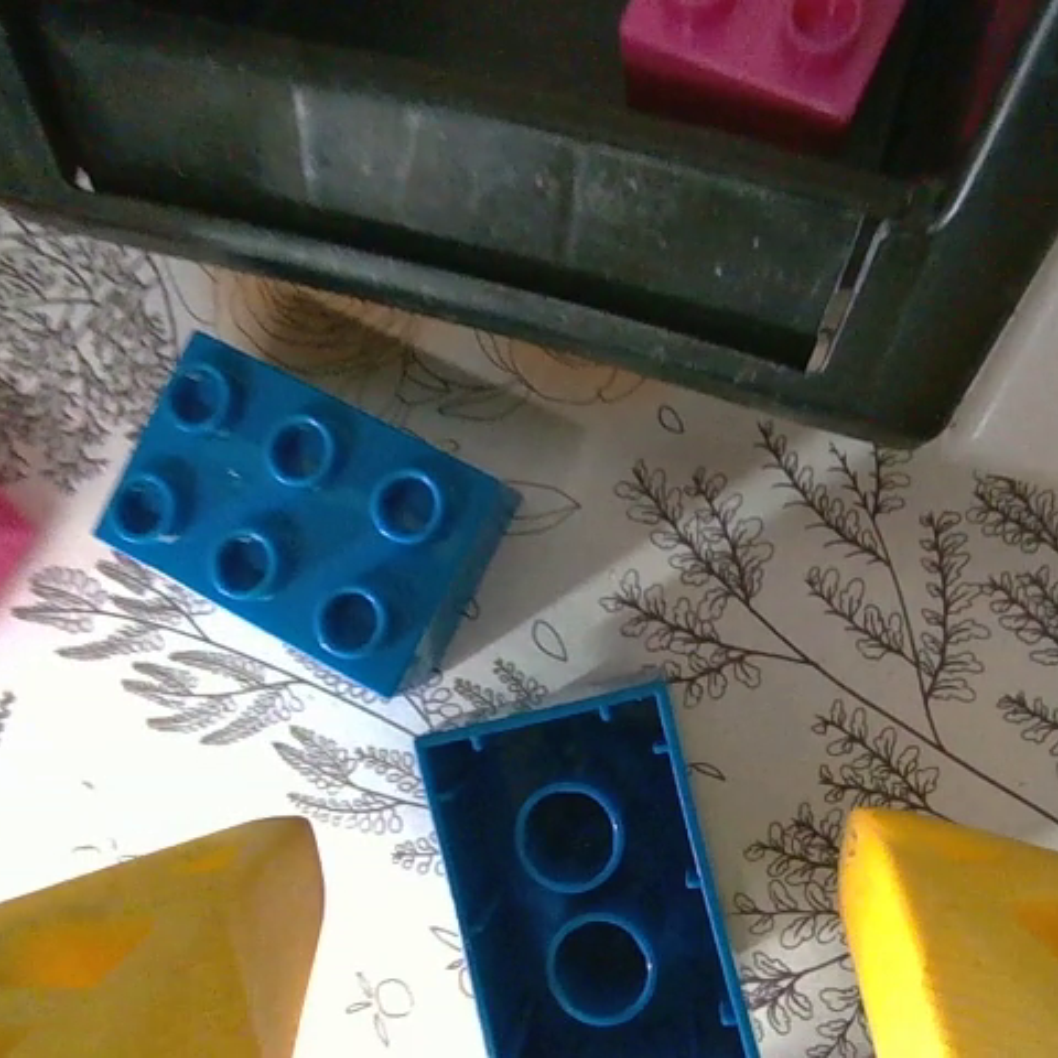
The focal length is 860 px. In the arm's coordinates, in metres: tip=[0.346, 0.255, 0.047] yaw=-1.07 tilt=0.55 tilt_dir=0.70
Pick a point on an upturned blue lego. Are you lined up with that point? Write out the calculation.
Upturned blue lego: pixel (576, 882)
Spot straight below the gripper: (592, 830)
Offset right in the picture ≈ -0.002 m
Offset up in the picture ≈ -0.006 m
Picture right, in the arm's axes = (cos(yaw), sin(yaw)) = (cos(-1.07), sin(-1.07)) = (0.480, -0.877)
Picture up, in the arm's axes = (-sin(yaw), cos(yaw)) = (0.877, 0.480)
Move = offset right × picture right + offset up × picture up = -0.002 × (0.480, -0.877) + (-0.006) × (0.877, 0.480) = (-0.006, -0.001) m
Goal = tip + move = (0.346, 0.255) + (-0.006, -0.001) = (0.340, 0.254) m
Distance to move = √((-0.006)² + (-0.001)²) = 0.006 m
Lined up (within 0.02 m)? 0.006 < 0.02, so yes
